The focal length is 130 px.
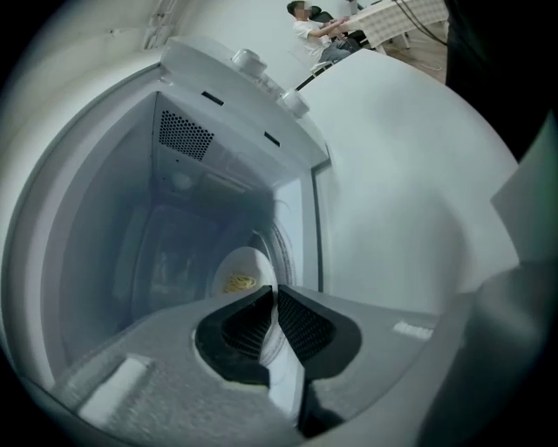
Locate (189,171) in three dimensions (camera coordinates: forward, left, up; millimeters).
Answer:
(147, 115, 66)

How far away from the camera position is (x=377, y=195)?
13.3cm

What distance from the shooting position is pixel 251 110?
0.12 metres

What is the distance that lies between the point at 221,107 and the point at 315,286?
217 mm

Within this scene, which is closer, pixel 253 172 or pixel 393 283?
pixel 393 283

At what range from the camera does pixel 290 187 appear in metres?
0.17

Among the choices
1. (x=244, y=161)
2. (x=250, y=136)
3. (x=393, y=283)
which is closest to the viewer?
(x=393, y=283)

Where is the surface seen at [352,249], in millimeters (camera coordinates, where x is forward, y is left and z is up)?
(139, -86, -31)

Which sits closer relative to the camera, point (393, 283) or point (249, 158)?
point (393, 283)

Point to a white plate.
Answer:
(248, 263)

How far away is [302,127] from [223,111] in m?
0.10

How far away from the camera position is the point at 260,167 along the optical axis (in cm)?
15.6

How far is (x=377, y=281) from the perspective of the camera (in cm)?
10.8

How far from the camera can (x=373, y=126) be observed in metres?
0.16

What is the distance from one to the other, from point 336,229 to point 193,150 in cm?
20.1

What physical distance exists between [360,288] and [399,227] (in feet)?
0.25

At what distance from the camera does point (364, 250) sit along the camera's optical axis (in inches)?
5.03

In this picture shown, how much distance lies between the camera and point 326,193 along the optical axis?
0.625 feet
